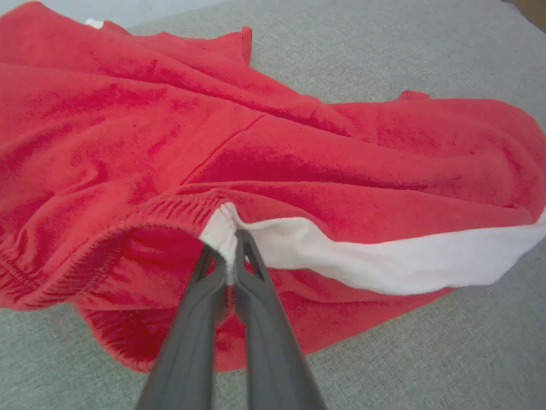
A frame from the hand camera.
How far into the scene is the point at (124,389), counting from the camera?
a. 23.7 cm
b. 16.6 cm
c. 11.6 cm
c. 11.6 cm

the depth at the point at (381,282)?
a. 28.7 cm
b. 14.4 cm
b. 14.4 cm

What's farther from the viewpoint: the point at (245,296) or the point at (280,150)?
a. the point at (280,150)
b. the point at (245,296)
a. the point at (280,150)

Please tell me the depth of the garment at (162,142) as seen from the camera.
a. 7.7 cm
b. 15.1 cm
b. 15.1 cm

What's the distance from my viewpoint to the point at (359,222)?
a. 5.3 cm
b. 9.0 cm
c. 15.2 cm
c. 15.2 cm

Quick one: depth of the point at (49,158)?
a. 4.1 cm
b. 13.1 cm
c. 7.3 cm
b. 13.1 cm

